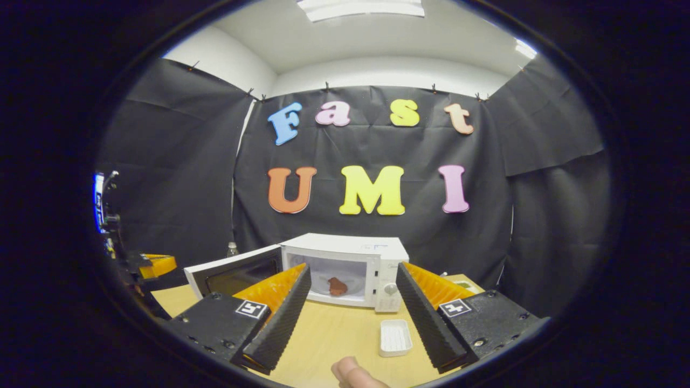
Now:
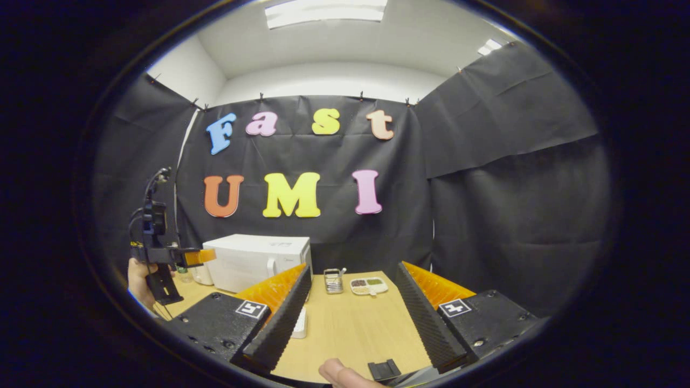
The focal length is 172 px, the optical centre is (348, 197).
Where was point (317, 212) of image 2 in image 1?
[401, 210]
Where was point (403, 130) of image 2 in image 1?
[481, 125]
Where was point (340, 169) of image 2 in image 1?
[425, 163]
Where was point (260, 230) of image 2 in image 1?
[336, 229]
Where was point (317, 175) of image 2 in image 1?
[400, 169]
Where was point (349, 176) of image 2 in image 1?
[435, 171]
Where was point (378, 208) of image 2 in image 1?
[466, 206]
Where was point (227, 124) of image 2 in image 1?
[292, 113]
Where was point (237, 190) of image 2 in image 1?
[309, 184]
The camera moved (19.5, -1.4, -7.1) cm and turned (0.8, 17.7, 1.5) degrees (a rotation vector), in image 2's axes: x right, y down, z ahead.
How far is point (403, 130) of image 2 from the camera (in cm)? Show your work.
Same point in image 1: (481, 125)
Lens distortion: too large to triangulate
Depth ≈ 110.3 cm
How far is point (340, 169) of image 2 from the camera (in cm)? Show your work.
Same point in image 1: (425, 163)
Lens distortion: too large to triangulate
Depth ≈ 106.9 cm
